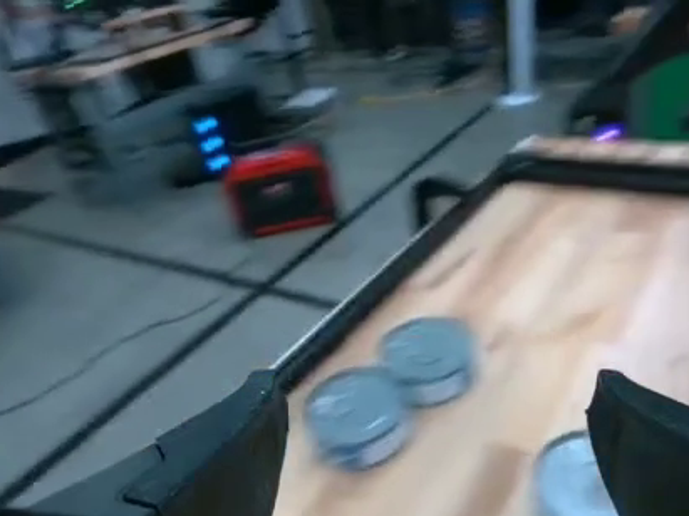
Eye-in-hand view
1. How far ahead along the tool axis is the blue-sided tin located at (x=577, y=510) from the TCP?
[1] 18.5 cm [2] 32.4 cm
1
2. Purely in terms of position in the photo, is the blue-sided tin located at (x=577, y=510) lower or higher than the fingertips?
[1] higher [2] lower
2
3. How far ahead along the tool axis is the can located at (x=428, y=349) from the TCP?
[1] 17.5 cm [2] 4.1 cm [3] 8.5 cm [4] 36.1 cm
4
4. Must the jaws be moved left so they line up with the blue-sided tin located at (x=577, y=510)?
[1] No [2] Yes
1
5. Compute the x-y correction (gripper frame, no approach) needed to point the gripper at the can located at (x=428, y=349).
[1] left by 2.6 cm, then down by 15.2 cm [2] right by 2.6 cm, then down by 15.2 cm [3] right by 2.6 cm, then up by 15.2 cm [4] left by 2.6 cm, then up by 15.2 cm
2
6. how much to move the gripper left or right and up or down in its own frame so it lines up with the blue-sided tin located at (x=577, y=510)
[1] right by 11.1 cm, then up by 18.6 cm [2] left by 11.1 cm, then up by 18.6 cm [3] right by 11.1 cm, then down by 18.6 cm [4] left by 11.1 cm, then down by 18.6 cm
3
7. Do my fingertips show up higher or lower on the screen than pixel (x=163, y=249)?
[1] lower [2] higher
1
